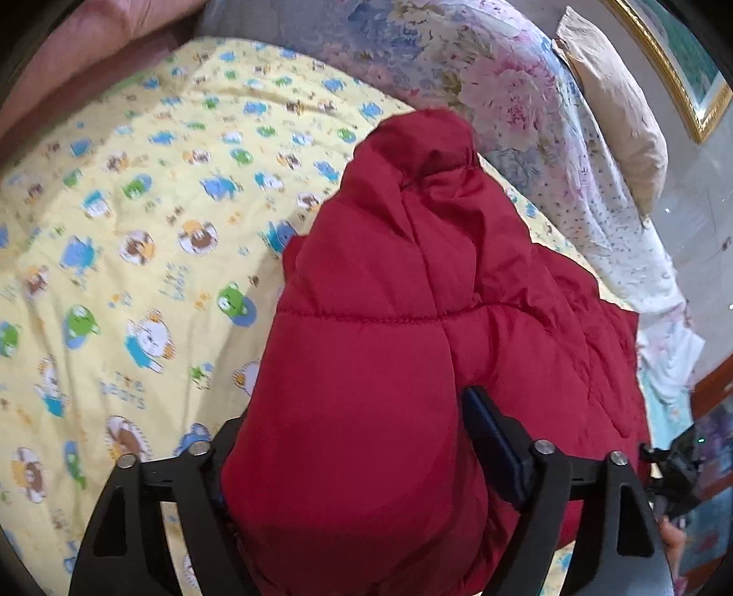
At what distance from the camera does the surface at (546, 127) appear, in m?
approx. 0.451 metres
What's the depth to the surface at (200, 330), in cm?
approx. 17.5 centimetres
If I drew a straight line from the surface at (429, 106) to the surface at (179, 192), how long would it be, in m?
approx. 0.482 metres
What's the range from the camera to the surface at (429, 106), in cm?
approx. 47.4 centimetres
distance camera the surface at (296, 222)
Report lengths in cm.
approx. 27.2 centimetres
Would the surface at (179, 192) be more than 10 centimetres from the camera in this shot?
yes
